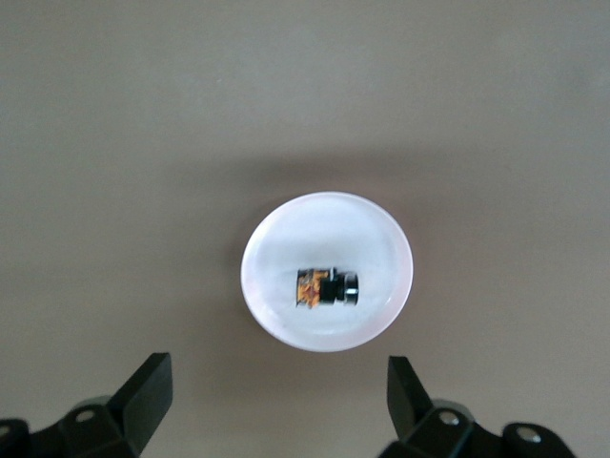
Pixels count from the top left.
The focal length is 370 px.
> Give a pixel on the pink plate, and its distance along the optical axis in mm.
(381, 238), 403mm
